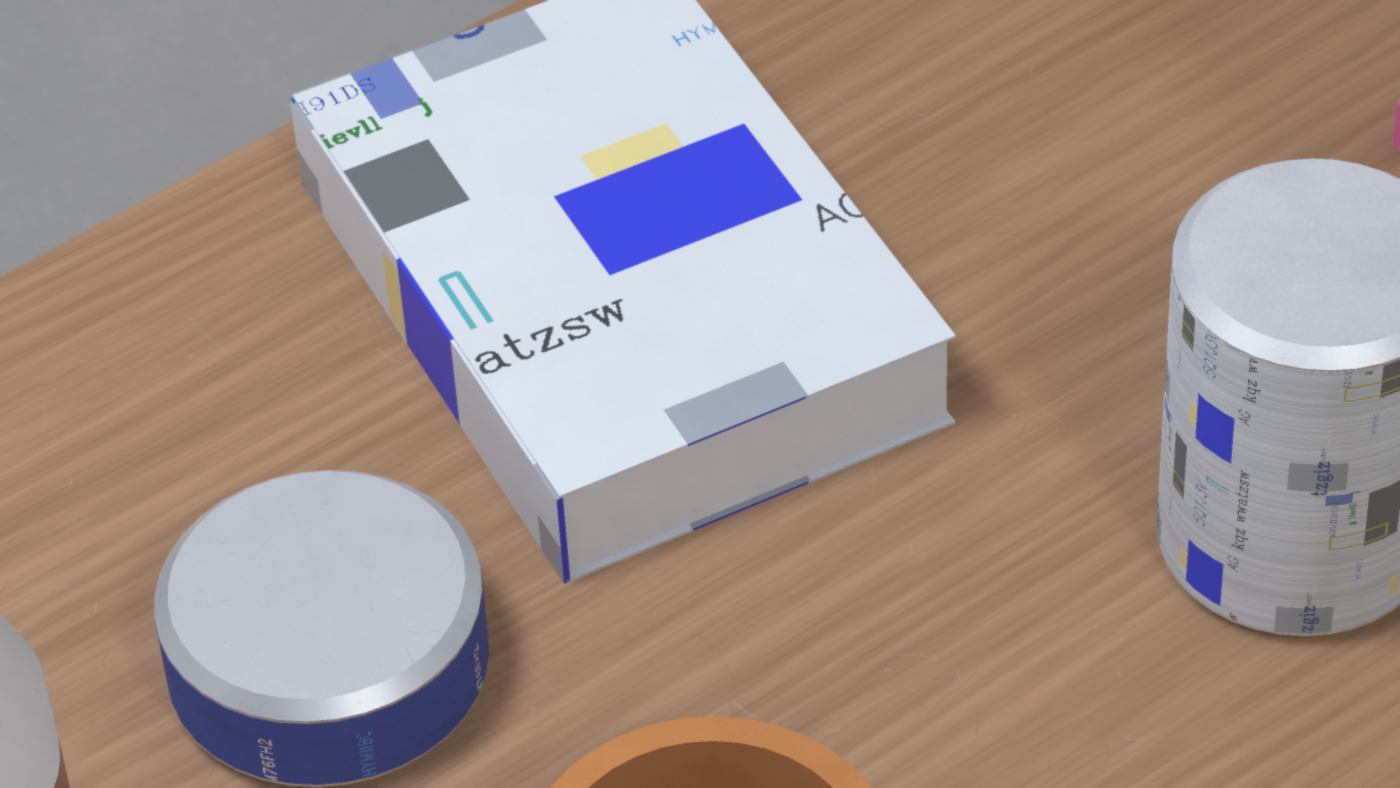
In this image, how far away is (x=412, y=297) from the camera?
1229 mm

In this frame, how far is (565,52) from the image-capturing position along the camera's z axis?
1282mm

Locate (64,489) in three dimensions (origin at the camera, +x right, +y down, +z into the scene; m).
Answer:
(-0.174, 0.026, 1.222)

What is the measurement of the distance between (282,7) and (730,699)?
1.493 metres

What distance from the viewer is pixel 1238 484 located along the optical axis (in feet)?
3.711

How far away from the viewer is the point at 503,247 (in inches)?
48.41

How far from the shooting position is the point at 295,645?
3.726 ft

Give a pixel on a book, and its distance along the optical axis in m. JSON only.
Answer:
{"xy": [621, 270], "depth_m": 1.222}

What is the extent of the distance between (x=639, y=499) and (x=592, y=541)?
1.7 centimetres

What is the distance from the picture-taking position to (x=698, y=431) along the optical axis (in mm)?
1180

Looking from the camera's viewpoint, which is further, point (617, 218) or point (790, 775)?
point (617, 218)

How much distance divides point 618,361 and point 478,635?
0.093 metres

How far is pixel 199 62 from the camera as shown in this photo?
2.574m

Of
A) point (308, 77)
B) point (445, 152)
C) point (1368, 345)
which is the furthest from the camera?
point (308, 77)

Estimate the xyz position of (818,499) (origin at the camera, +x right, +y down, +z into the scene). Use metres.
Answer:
(0.032, 0.029, 1.209)

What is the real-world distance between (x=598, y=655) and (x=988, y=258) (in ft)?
0.590

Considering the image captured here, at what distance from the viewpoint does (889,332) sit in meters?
1.202

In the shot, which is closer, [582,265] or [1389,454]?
[1389,454]
